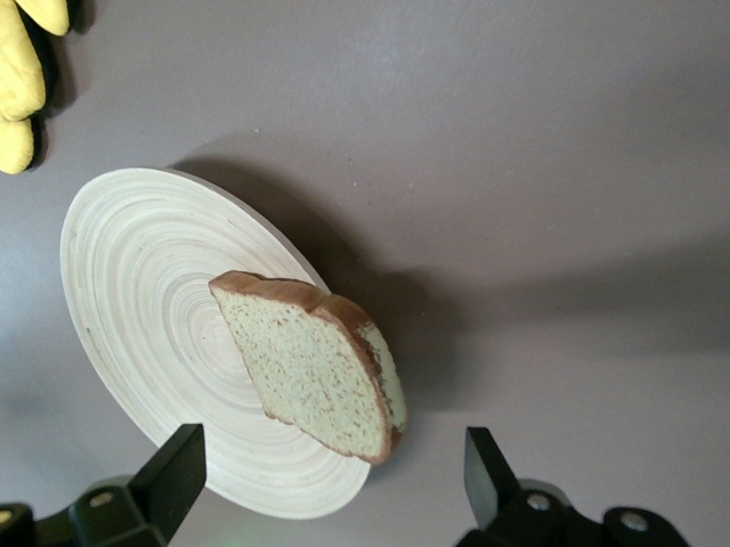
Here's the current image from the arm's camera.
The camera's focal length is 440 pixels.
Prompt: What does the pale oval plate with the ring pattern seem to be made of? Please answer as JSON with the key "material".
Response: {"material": "wood"}

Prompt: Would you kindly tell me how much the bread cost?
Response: I'm sorry, but the photo can't show how much the bread cost.

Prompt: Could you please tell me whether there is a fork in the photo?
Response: No, there is no fork in the photo.

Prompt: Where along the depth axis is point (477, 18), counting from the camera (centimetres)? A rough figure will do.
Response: 19 cm

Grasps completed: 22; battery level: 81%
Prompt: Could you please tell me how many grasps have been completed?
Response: 22 grasps have been completed.

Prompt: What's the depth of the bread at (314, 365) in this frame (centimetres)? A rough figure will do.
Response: 25 cm

